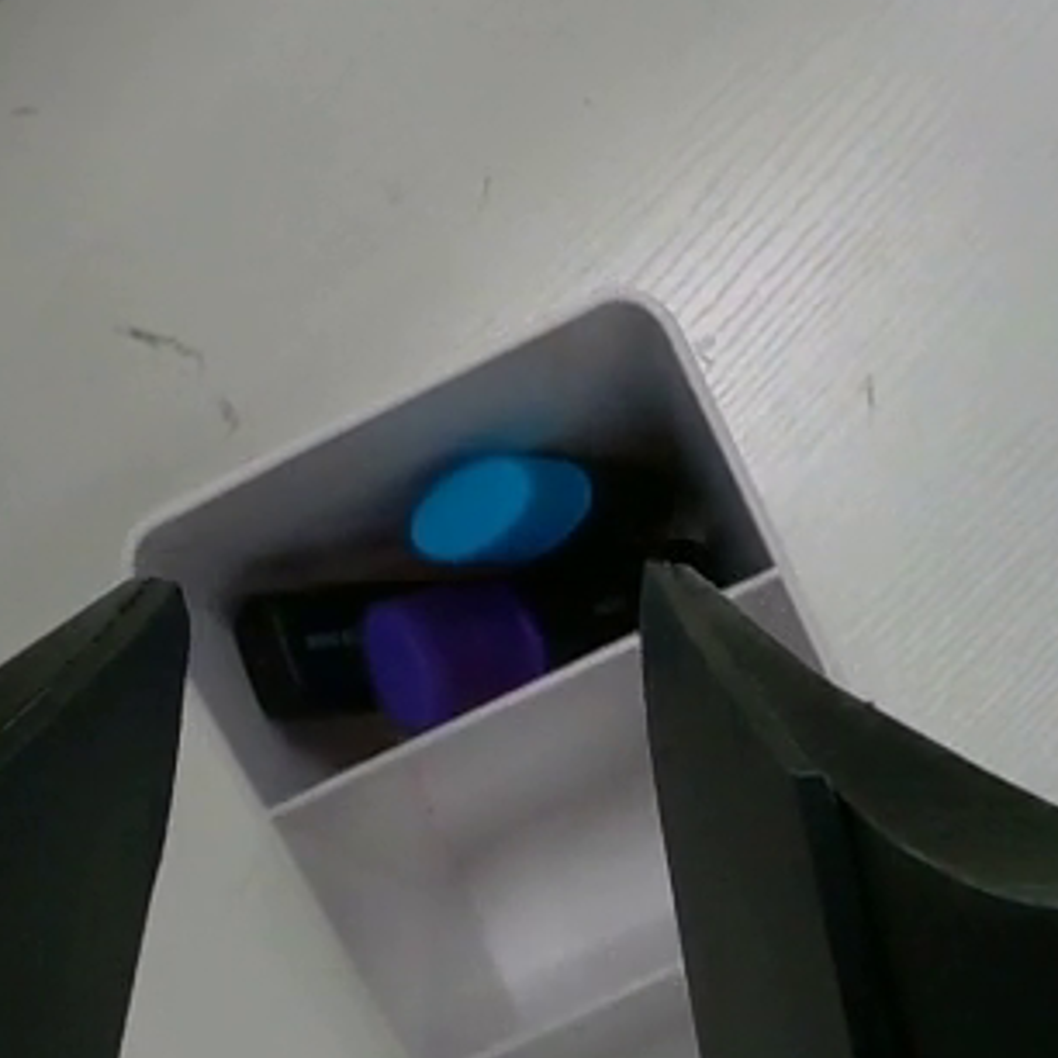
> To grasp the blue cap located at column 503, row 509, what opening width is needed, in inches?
0.7 in
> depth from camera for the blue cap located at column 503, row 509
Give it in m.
0.235 m
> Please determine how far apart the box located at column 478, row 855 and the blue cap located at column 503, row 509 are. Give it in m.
0.126 m
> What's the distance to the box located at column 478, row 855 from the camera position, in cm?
32.6 cm
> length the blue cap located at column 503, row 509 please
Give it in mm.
32 mm
